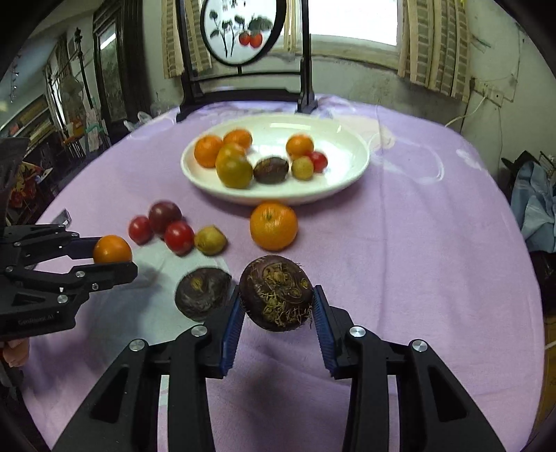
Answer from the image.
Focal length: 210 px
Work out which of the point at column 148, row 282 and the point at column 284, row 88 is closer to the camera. The point at column 148, row 282 is nearer.
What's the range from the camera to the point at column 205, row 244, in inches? Roughly 7.1 inches.
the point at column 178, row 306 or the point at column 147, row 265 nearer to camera That would be the point at column 178, row 306.
